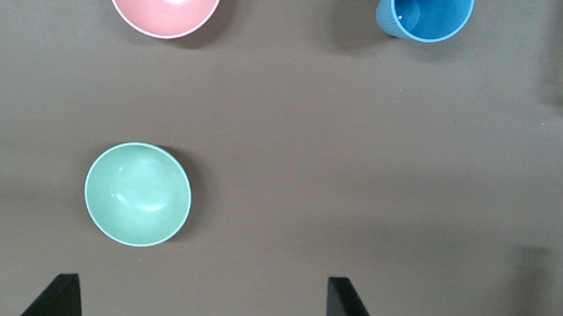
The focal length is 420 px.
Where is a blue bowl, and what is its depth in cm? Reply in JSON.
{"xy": [137, 185], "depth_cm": 57.8}
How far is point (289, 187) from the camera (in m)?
0.573
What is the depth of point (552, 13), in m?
0.522
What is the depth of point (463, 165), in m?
0.556
